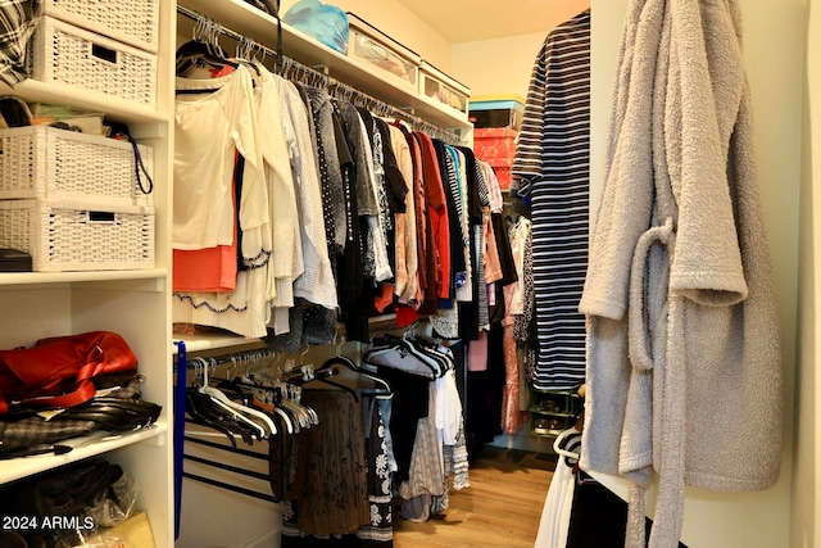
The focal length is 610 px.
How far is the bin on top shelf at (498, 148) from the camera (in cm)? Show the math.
Opposite edges: (473, 148), (515, 148)
Real span ≈ 25.4 cm
Span in pixels = 515 − 473 = 42 px
Depth = focal length × real span ÷ span in pixels = 610 × 25.4 ÷ 42 = 368.9 cm
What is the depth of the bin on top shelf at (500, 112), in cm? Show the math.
Opposite edges: (468, 111), (523, 113)
Real span ≈ 33.5 cm
Span in pixels = √((523 − 468)² + (113 − 111)²) = 55 px
Depth = focal length × real span ÷ span in pixels = 610 × 33.5 ÷ 55 = 371.5 cm
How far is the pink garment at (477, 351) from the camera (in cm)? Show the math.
Opposite edges: (480, 331), (480, 371)
Real span ≈ 22.4 cm
Span in pixels = 371 − 331 = 40 px
Depth = focal length × real span ÷ span in pixels = 610 × 22.4 ÷ 40 = 341.6 cm
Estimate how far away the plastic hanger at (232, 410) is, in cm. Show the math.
Opposite edges: (193, 362), (276, 434)
Real span ≈ 32.8 cm
Span in pixels = √((276 − 193)² + (434 − 362)²) = 110 px
Depth = focal length × real span ÷ span in pixels = 610 × 32.8 ÷ 110 = 181.9 cm
